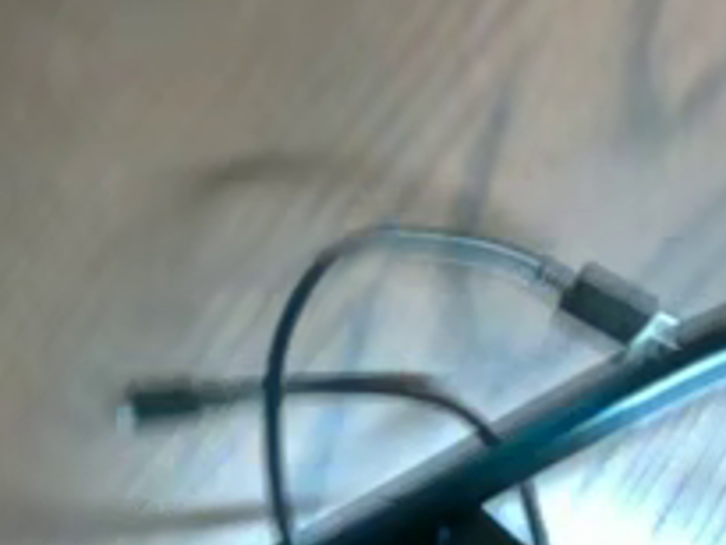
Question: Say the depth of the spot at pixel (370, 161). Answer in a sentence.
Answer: The range from the camera to the spot at pixel (370, 161) is 38.1 centimeters.

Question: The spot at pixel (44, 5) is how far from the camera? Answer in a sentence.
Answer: In this image, the depth of the spot at pixel (44, 5) is roughly 36.6 centimeters.

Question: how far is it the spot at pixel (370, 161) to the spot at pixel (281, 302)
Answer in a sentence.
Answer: The distance separating the spot at pixel (370, 161) and the spot at pixel (281, 302) is roughly 5.4 centimeters.

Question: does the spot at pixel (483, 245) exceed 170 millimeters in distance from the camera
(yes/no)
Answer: yes

